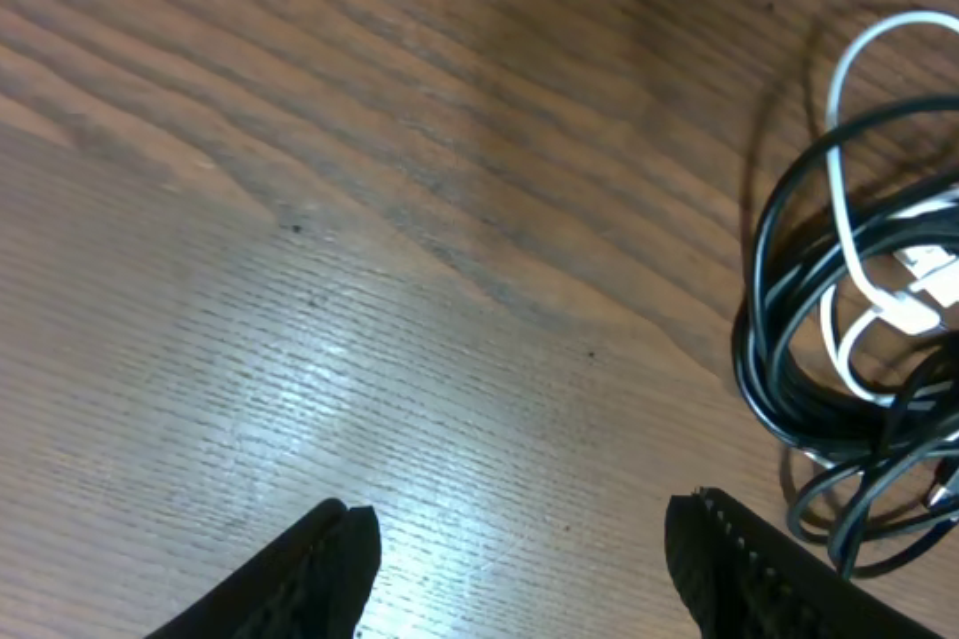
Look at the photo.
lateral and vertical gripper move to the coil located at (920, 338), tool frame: 147mm right, 24mm down
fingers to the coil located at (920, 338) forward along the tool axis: 113mm
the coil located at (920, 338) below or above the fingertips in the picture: above
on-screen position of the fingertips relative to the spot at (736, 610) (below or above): above
